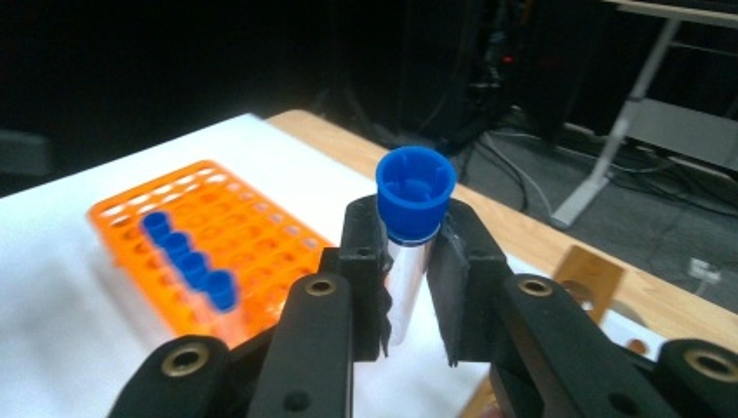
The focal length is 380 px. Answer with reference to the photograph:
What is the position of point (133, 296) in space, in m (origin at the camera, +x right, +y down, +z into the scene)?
(-0.199, 0.075, 0.319)

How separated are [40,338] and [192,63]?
1085 millimetres

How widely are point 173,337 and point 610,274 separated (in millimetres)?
316

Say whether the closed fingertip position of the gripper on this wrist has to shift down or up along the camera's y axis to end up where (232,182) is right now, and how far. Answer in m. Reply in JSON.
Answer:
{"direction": "up", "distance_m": 0.032}

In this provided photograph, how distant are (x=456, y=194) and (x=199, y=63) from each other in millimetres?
1054

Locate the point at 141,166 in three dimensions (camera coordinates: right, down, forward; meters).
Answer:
(-0.284, -0.053, 0.472)

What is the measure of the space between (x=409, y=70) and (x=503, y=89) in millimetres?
622

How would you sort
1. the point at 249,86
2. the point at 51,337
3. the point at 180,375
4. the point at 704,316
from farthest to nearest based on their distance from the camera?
1. the point at 249,86
2. the point at 704,316
3. the point at 51,337
4. the point at 180,375

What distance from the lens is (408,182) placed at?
0.073 metres

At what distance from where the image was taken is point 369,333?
3.03 inches

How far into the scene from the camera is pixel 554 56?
1.581 metres

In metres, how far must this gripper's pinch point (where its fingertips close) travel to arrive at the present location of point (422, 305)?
0.226

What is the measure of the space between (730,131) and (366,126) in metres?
1.250

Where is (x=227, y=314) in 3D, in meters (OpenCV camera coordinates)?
(-0.072, 0.054, 0.193)

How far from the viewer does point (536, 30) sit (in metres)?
1.765

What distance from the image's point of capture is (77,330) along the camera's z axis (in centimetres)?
29.3

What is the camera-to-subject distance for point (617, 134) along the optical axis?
1416 millimetres

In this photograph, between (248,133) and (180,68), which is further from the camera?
(180,68)

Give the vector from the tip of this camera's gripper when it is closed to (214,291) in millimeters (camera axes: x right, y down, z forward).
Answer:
(-82, 33, 68)

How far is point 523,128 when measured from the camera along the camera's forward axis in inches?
79.05

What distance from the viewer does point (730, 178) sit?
1.660 m

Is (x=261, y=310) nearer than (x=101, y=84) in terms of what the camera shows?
Yes

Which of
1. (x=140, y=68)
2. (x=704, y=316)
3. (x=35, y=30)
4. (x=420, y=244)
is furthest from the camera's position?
(x=140, y=68)

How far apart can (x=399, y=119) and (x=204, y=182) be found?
1361mm

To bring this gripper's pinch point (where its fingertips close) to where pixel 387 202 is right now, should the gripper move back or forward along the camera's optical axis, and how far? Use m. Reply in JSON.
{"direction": "back", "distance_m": 0.046}

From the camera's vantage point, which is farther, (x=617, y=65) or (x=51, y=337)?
(x=617, y=65)

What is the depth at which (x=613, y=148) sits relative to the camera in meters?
1.450
